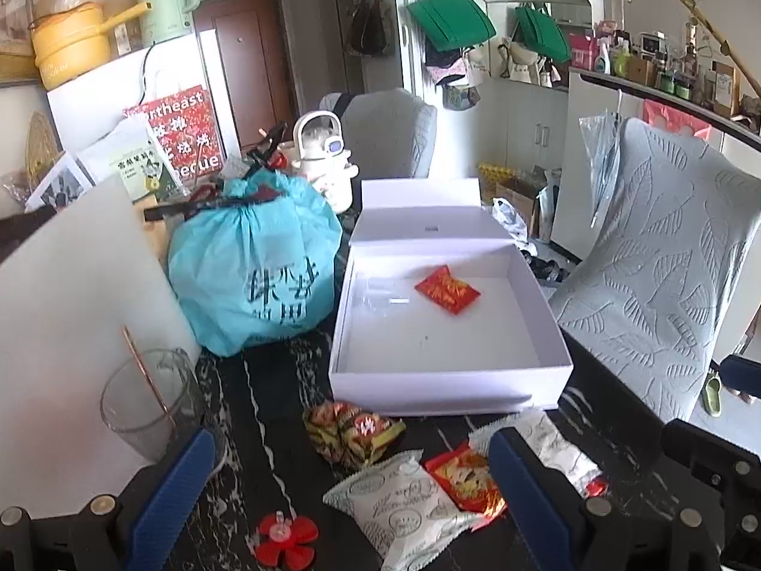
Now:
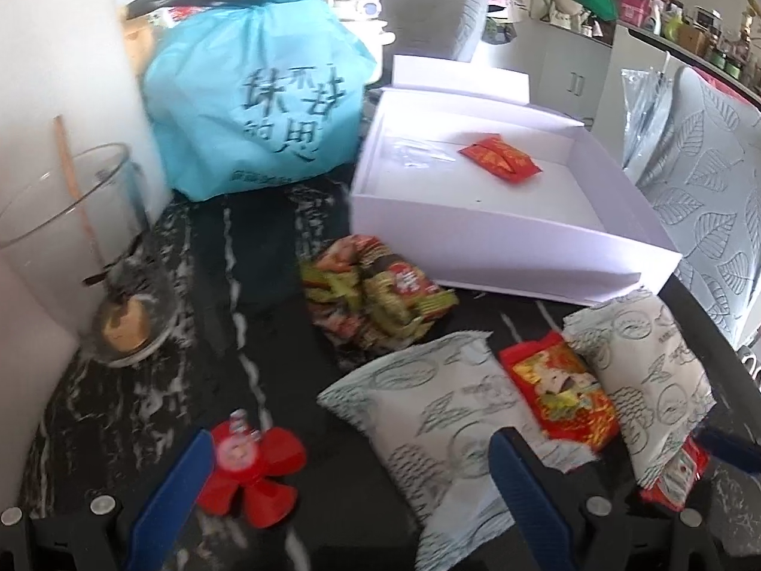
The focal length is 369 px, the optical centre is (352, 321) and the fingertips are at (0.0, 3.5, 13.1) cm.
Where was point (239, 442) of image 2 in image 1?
[280, 527]
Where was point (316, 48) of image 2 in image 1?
[293, 246]
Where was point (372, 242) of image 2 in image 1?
[343, 408]
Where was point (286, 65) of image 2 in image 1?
[274, 265]
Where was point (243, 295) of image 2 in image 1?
[267, 432]
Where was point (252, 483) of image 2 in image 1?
[289, 548]
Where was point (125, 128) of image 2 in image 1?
[162, 311]
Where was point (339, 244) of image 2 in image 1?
[324, 407]
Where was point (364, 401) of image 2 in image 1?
[346, 500]
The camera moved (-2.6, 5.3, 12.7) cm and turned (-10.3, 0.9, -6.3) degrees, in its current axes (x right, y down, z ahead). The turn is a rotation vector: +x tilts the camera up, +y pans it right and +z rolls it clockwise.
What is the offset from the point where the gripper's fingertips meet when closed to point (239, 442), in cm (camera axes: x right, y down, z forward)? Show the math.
Same point in image 1: (280, 527)
Lens distortion: too large to triangulate
Depth by eye: about 13.9 cm
Right of the camera: about -4.6 cm
Down from the camera: about 5.0 cm
Offset = (right, down, depth) - fingertips = (-4.6, 5.0, 13.9) - (0.0, 3.5, 13.1) = (-4.6, 1.5, 0.8) cm
If I closed now, would that point be between the fingertips? maybe
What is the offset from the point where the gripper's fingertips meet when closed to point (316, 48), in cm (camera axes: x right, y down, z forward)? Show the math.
Same point in image 1: (293, 246)
Lens distortion: too large to triangulate
Depth by eye: about 21.4 cm
Right of the camera: about -2.7 cm
Down from the camera: about -19.9 cm
Offset = (right, down, depth) - fingertips = (-2.7, -19.9, 21.4) - (0.0, 3.5, 13.1) = (-2.7, -23.4, 8.3) cm
If I closed now, would that point be between the fingertips? no
